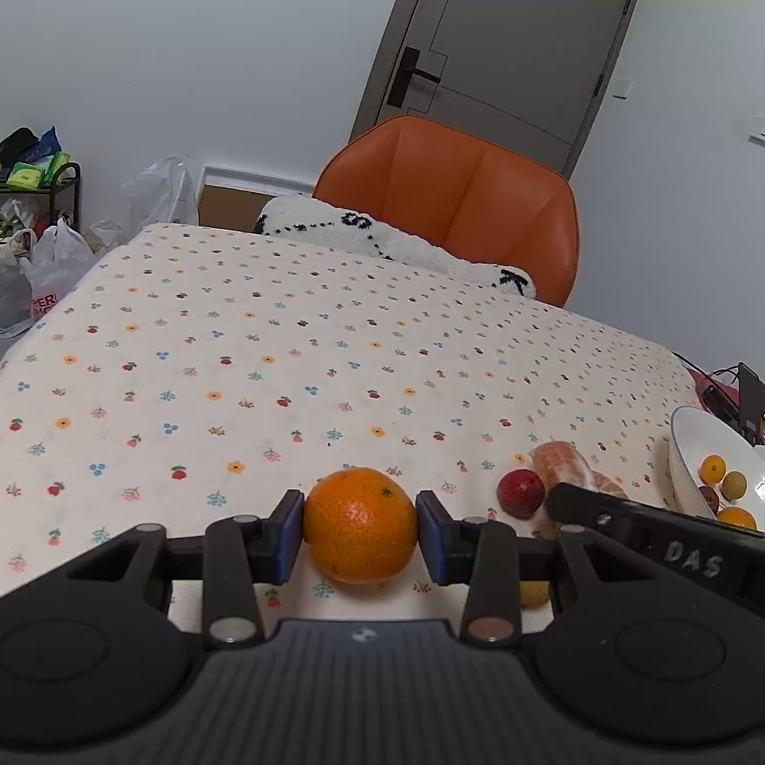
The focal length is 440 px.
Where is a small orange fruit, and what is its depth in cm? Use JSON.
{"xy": [358, 514], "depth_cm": 13.2}
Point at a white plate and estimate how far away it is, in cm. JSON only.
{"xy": [700, 434], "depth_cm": 30.9}
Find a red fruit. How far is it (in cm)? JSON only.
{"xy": [519, 490], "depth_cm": 20.9}
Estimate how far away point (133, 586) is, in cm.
6.8
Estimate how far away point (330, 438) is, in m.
0.22
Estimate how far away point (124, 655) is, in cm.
4.8
